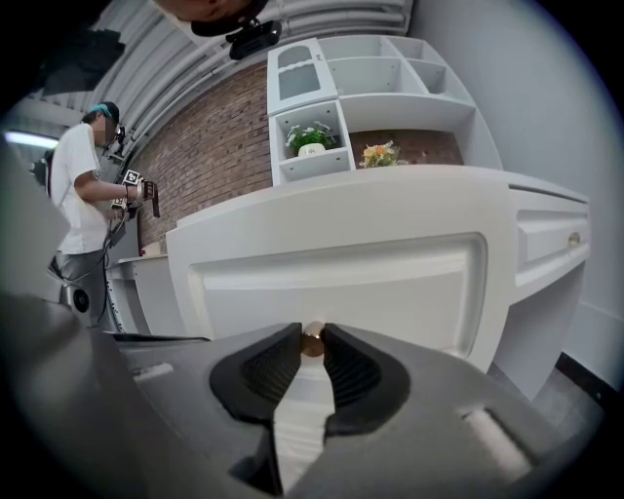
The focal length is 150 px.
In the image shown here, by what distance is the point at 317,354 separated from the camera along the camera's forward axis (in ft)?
0.321

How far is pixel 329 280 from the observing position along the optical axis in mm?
110

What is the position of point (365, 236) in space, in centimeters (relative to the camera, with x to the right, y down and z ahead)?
(3.8, -1.0, 10.2)

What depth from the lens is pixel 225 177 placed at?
0.879 m

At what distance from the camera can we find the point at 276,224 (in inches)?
4.45

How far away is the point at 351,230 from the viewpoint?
0.339 ft

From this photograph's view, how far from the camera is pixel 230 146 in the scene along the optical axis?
0.856 meters

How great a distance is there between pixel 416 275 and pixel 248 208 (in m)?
0.147

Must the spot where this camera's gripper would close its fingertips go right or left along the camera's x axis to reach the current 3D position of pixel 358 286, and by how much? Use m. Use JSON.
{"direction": "right", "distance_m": 0.041}

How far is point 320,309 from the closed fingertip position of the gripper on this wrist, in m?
0.015

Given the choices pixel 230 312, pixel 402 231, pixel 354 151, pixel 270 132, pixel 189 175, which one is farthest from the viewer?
pixel 189 175

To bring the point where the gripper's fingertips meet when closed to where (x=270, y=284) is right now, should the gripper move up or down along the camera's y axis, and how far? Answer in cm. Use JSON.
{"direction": "up", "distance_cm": 2.4}

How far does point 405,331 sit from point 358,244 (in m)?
0.082

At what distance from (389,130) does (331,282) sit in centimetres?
99.3

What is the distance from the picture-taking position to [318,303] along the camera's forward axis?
111mm

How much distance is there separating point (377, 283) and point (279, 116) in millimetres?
713

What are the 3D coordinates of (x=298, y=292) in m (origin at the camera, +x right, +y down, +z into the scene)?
(-0.011, 0.034, 0.114)

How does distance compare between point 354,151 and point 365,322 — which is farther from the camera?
point 354,151

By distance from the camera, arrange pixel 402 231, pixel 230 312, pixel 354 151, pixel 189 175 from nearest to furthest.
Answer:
pixel 402 231, pixel 230 312, pixel 354 151, pixel 189 175

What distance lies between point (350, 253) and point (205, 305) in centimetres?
16.1

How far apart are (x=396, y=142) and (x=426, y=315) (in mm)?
952

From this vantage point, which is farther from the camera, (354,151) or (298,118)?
(354,151)

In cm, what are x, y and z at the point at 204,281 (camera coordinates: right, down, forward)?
(-11.8, 3.4, 13.6)

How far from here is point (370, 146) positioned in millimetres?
694

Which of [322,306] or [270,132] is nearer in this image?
[322,306]

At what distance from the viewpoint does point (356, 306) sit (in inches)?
4.18

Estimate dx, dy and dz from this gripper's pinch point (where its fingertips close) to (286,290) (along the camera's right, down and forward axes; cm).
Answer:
(-1.5, -2.0, 1.0)
